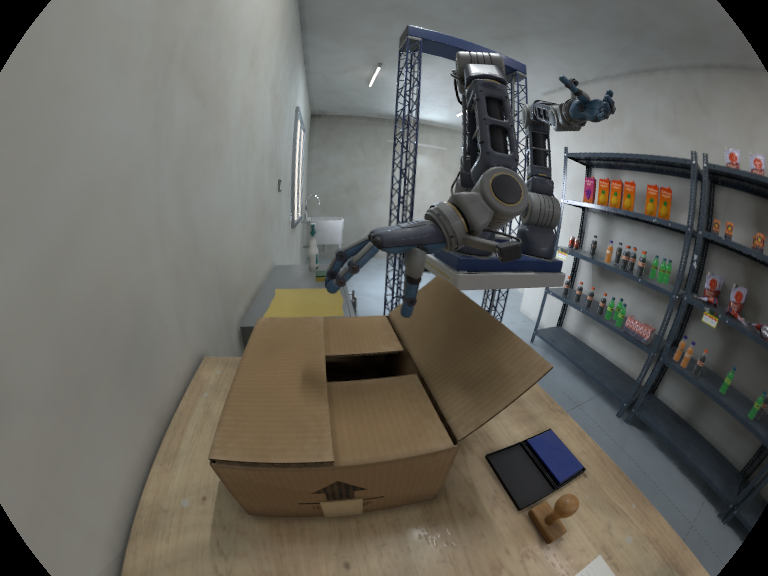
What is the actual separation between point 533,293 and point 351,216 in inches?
134.37

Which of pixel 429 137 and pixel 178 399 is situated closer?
pixel 178 399

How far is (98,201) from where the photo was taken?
181 mm

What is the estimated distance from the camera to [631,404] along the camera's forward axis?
1.331 metres

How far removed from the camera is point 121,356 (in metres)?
0.233

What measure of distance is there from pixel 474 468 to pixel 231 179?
96.4 centimetres

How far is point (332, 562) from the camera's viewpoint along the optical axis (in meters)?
0.179

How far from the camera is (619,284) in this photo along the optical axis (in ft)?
5.450

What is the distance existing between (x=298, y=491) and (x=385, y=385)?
16.6 cm

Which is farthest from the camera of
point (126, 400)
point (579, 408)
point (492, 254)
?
point (579, 408)

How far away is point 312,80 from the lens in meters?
2.516

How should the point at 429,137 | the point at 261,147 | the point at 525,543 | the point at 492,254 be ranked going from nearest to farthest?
the point at 525,543 → the point at 492,254 → the point at 261,147 → the point at 429,137

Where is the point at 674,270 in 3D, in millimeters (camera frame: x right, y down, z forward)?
(2165, -130, 1113)

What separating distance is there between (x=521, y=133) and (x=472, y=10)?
2746 millimetres

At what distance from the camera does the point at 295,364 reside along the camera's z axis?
333 mm

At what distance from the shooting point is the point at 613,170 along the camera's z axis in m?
1.562

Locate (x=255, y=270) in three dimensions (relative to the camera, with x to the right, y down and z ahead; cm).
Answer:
(-57.1, -7.8, 108.5)

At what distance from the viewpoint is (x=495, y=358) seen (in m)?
0.279

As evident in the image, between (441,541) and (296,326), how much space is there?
0.393m

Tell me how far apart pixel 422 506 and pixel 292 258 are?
2540mm

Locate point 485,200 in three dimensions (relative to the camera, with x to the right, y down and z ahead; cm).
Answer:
(12.4, -10.7, 29.6)

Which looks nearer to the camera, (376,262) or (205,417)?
(205,417)

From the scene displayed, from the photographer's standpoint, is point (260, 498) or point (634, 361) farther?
point (634, 361)
